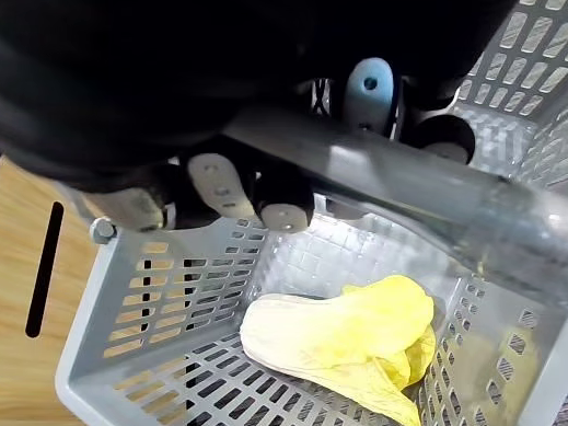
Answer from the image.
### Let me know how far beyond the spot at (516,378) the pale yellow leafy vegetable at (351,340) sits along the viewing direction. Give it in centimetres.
16.8 cm

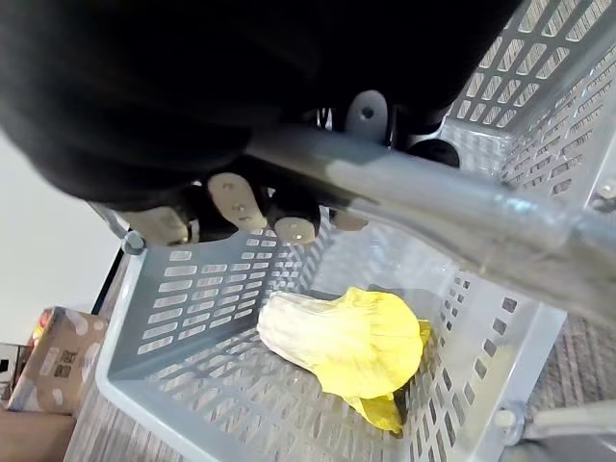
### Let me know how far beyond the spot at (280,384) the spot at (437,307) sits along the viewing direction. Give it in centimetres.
4.3 cm

